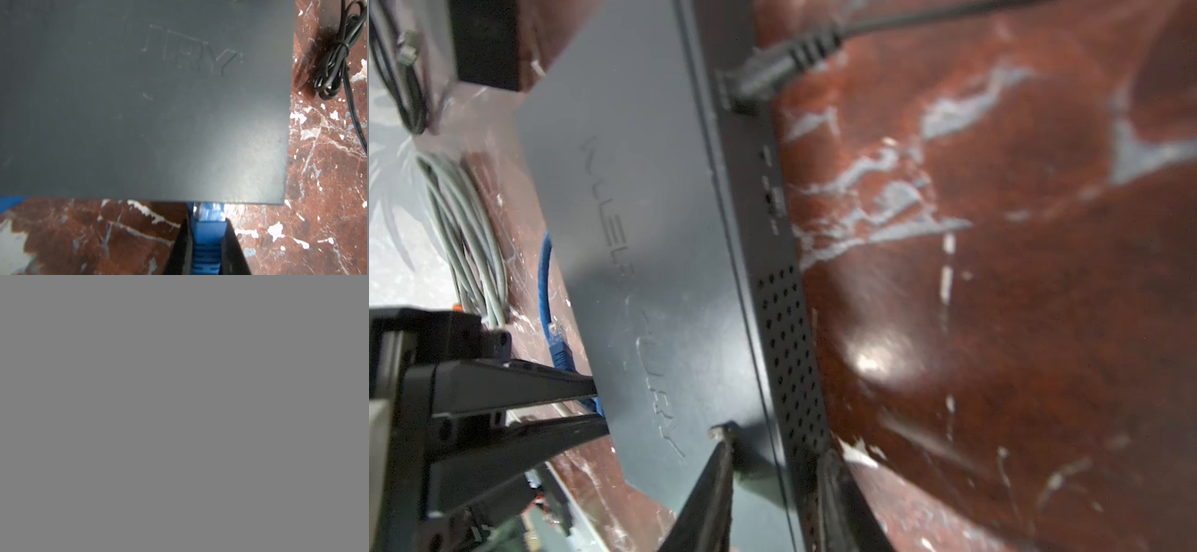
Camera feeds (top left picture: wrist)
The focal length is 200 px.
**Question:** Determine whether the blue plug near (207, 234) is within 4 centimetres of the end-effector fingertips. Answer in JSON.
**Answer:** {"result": true}

